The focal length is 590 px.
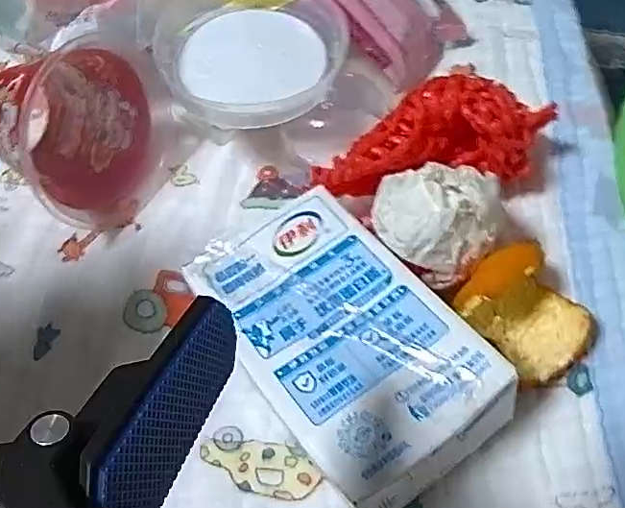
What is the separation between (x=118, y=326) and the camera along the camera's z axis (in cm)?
25.4

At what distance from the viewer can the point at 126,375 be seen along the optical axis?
9.5 centimetres

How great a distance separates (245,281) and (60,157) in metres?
0.127

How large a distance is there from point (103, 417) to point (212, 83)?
0.210 m

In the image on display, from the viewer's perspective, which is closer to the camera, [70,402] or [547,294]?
[547,294]

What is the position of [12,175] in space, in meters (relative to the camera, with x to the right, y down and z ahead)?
(-0.191, -0.038, 0.336)

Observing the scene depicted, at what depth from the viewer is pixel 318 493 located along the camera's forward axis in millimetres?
197

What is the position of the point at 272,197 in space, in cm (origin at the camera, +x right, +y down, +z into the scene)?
(-2.0, -2.7, 28.8)

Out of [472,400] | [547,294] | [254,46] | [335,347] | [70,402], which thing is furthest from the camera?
[254,46]

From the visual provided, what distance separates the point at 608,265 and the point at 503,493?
0.107 meters

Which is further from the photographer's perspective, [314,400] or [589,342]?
[589,342]

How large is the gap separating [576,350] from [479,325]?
0.122 ft

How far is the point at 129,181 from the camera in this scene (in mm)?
302

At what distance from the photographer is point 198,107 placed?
26.1 centimetres

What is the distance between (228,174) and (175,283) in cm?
7.0

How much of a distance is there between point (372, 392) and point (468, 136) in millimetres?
125

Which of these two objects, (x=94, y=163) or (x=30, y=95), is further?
(x=94, y=163)

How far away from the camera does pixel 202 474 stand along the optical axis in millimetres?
208

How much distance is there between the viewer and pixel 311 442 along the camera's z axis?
16.7 cm

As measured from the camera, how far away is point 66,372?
0.797ft

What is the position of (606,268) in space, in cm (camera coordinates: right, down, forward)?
(12.0, 0.9, 22.5)

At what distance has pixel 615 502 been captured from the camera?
16.9 cm

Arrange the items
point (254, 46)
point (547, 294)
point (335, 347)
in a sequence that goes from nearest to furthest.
point (335, 347)
point (547, 294)
point (254, 46)
